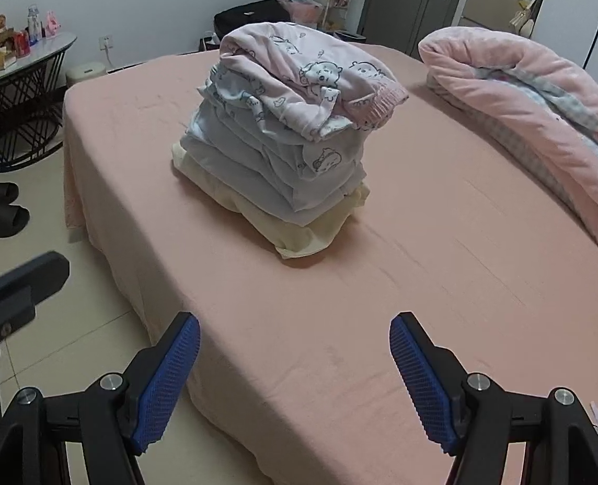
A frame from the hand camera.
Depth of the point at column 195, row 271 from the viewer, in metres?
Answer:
The point at column 195, row 271 sits about 0.347 m away.
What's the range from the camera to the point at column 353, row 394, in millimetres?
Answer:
Roughly 286 mm from the viewpoint.
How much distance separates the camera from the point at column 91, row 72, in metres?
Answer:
1.318 m or so.
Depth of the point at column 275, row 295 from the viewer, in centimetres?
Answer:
About 34.8 cm from the camera.
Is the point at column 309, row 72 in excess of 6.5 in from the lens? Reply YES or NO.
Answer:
YES
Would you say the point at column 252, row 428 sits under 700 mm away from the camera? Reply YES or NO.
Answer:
YES
